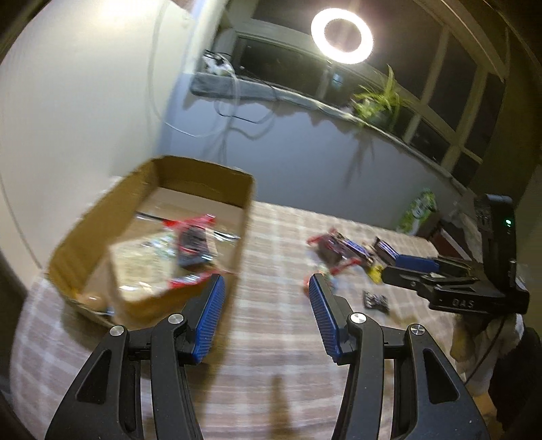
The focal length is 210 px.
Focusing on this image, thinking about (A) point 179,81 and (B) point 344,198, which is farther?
(B) point 344,198

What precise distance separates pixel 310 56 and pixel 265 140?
96.0 centimetres

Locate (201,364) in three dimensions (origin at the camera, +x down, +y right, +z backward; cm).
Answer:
(12.4, -5.8, -14.8)

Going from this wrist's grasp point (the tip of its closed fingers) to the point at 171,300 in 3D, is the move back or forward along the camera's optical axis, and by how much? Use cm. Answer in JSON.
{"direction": "forward", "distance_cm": 3.6}

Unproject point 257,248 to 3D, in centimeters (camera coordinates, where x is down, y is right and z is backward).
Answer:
(3.2, -1.4, -28.6)

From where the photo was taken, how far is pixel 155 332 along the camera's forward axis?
0.207ft

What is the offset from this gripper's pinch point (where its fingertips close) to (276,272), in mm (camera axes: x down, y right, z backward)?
(27, 12, -132)

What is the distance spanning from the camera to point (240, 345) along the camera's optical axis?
17.5 centimetres

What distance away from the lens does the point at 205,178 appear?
1.039ft

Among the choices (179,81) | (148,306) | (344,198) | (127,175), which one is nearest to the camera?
(148,306)

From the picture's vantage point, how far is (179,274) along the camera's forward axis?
0.174m

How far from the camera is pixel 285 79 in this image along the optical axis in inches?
45.46

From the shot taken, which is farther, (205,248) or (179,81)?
(179,81)

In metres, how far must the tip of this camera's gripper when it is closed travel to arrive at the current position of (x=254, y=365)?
0.101

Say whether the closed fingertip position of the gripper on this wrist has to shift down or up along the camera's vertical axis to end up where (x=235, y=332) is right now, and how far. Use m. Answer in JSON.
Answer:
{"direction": "down", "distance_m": 0.071}

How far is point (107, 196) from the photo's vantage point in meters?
0.189

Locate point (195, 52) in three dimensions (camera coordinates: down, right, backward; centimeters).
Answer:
(-60.3, -25.1, -51.1)

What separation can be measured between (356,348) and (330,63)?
0.939 metres

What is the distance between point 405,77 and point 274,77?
1.082m

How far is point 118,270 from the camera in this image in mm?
151

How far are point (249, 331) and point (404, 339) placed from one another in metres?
0.160

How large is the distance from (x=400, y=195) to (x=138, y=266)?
1.050 metres

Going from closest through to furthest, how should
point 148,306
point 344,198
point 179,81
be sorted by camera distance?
point 148,306 → point 179,81 → point 344,198

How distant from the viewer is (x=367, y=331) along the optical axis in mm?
65

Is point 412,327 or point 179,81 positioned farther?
point 179,81

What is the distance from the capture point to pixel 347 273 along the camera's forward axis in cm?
29.8

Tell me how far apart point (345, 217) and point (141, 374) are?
37.12 inches
